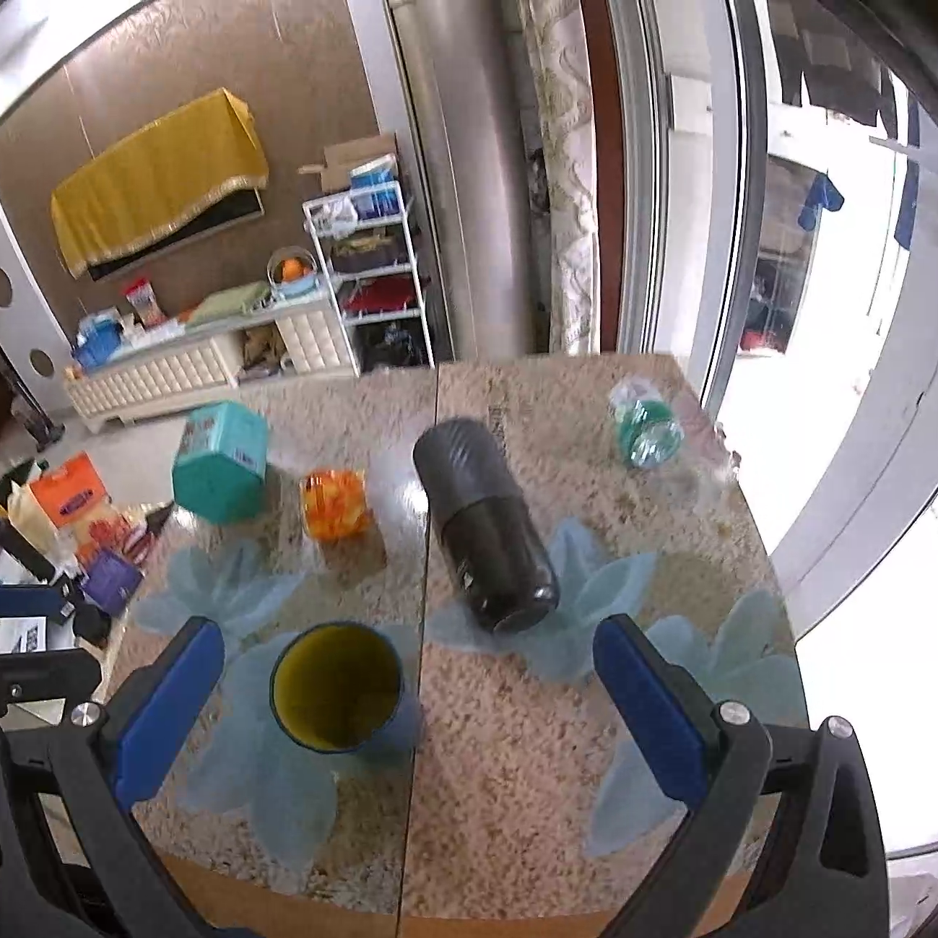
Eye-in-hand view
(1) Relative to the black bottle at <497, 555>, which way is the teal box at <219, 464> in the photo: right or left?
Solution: Left
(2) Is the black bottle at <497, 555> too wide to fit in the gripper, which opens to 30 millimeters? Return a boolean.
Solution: True
